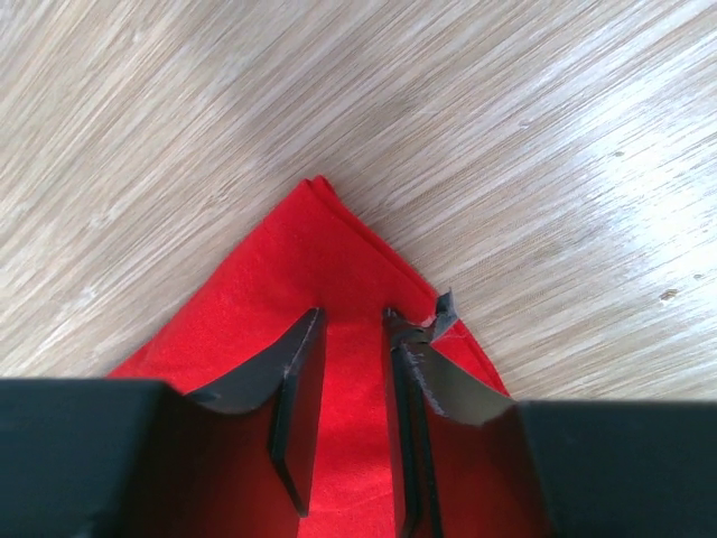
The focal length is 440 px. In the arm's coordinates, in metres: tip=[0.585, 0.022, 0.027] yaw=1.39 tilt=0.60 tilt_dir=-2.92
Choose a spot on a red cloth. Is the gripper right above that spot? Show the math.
Red cloth: pixel (312, 254)
Going straight down, the gripper lands at: (355, 315)
Offset right in the image ≈ -0.015 m
Offset up in the image ≈ 0.022 m
Image right, in the arm's axes = (cos(yaw), sin(yaw)) = (cos(1.39), sin(1.39)) = (0.180, 0.984)
Image up, in the arm's axes = (-sin(yaw), cos(yaw)) = (-0.984, 0.180)
Move = offset right × image right + offset up × image up = -0.015 × (0.180, 0.984) + 0.022 × (-0.984, 0.180) = (-0.024, -0.011) m
New position = tip + move = (0.585, 0.022) + (-0.024, -0.011) = (0.561, 0.011) m
Distance to move = √((-0.024)² + (-0.011)²) = 0.026 m
Lined up (within 0.02 m)? 0.026 ≥ 0.02, so no
